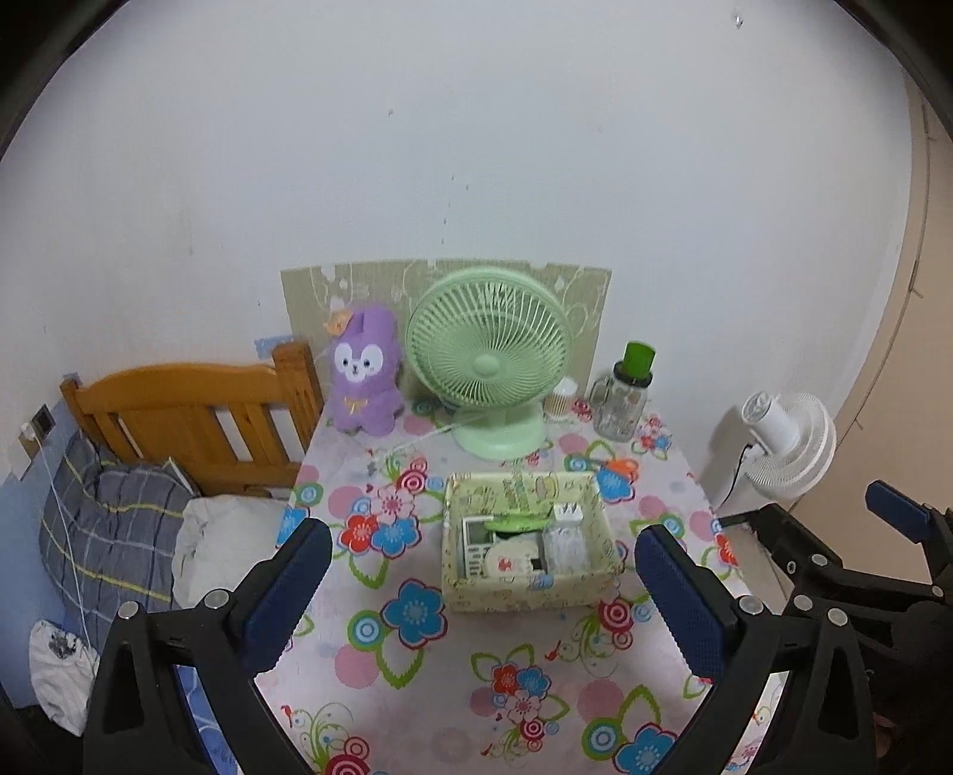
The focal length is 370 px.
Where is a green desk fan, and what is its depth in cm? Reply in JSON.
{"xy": [488, 334], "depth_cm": 42.7}
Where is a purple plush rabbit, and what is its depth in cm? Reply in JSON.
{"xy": [365, 351], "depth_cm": 59.5}
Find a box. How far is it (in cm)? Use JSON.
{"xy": [471, 493], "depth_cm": 48.3}
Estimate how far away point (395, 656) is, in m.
0.362
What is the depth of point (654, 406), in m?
0.760
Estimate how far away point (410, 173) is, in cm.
47.4
